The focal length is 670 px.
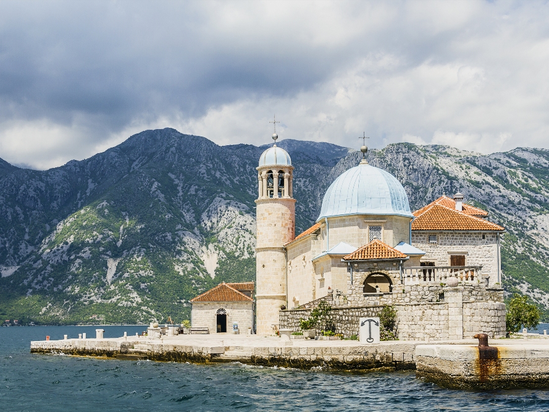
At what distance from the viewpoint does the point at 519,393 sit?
22.4 metres

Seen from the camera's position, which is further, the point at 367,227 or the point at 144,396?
the point at 367,227

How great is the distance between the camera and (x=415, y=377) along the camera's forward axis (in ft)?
88.1

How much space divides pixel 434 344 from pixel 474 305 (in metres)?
5.47

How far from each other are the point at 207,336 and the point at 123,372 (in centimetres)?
1962

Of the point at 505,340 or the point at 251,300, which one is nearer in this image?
the point at 505,340

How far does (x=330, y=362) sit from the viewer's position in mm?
29994

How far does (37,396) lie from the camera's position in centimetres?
2668

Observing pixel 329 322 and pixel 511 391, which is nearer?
pixel 511 391

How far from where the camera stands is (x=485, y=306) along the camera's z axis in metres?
31.0

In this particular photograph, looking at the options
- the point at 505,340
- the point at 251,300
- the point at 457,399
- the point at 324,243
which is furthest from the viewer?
the point at 251,300

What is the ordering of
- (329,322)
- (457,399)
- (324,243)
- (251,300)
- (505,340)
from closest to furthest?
(457,399)
(505,340)
(329,322)
(324,243)
(251,300)

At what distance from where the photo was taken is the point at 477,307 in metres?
30.9

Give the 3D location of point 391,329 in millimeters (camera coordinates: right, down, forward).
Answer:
(5707, 6045, 33062)

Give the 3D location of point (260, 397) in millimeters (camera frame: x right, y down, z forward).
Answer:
(-492, 6919, 24323)

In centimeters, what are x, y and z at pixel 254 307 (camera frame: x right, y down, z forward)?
(-212, 1060, 6997)

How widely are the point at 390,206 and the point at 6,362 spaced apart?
26333 mm

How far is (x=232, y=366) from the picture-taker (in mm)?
32277

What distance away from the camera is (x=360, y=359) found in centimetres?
2969

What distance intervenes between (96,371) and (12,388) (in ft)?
17.8

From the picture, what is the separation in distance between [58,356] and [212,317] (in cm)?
1747

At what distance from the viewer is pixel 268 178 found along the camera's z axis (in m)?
55.0

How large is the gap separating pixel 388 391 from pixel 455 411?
4314mm
